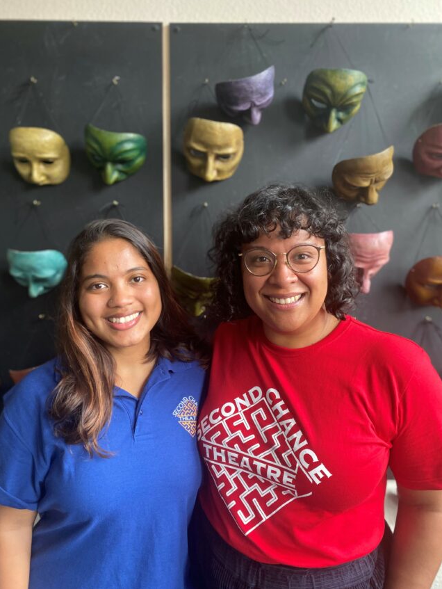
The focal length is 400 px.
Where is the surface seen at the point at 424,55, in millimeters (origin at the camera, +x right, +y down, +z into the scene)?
(638, -748, 1250)

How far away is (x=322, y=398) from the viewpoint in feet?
2.25

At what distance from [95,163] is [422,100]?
104 cm

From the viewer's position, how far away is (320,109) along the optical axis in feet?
3.87

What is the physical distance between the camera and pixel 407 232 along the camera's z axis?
130cm

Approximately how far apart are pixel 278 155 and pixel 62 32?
761 mm

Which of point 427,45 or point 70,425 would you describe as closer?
point 70,425

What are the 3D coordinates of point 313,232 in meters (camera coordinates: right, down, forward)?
(0.16, -0.11, 0.70)

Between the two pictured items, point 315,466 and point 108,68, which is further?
point 108,68

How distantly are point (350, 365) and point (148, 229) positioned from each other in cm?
82

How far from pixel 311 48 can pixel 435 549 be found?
4.36 ft

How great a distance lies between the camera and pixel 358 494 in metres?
0.67

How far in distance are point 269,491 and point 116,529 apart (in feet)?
0.89

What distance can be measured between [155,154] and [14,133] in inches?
16.0

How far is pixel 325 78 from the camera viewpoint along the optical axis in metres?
1.13

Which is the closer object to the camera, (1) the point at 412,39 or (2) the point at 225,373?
(2) the point at 225,373

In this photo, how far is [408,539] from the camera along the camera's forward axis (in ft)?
2.33

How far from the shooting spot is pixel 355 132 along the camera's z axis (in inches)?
49.9

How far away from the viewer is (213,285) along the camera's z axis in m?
0.94

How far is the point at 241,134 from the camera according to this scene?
1.18 m

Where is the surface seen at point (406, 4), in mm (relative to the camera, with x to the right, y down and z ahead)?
(581, -906, 1244)

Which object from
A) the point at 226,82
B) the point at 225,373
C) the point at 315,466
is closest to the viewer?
the point at 315,466

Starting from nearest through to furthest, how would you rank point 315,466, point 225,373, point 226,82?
point 315,466
point 225,373
point 226,82
